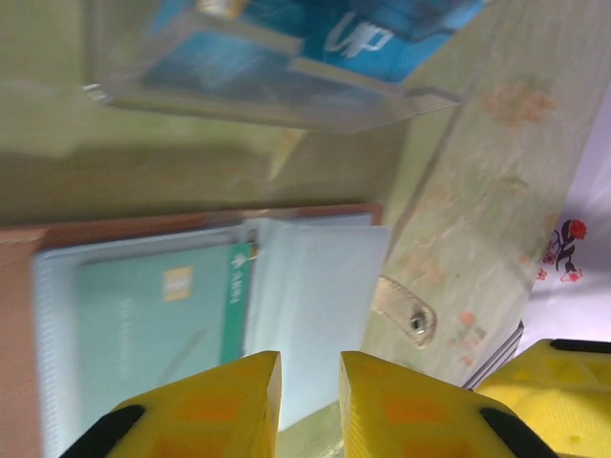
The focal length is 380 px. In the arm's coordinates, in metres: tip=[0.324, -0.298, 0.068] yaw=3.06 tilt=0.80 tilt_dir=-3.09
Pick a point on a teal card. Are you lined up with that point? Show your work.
Teal card: at (159, 319)
Going straight down, the gripper lands at: (216, 280)
Offset right in the picture ~ -0.021 m
Offset up in the picture ~ -0.006 m
Picture right, in the arm's axes = (cos(yaw), sin(yaw)) = (cos(3.06), sin(3.06)) = (-0.997, 0.082)
Picture up, in the arm's axes = (-sin(yaw), cos(yaw)) = (-0.082, -0.997)
Move = offset right * picture right + offset up * picture up = -0.021 * (-0.997, 0.082) + (-0.006) * (-0.082, -0.997) = (0.021, 0.004) m
Target = tip + move = (0.324, -0.298) + (0.021, 0.004) = (0.345, -0.294) m
Distance to move = sqrt(0.021**2 + 0.004**2) = 0.021 m
Lined up (within 0.02 m)? 0.021 >= 0.02, so no
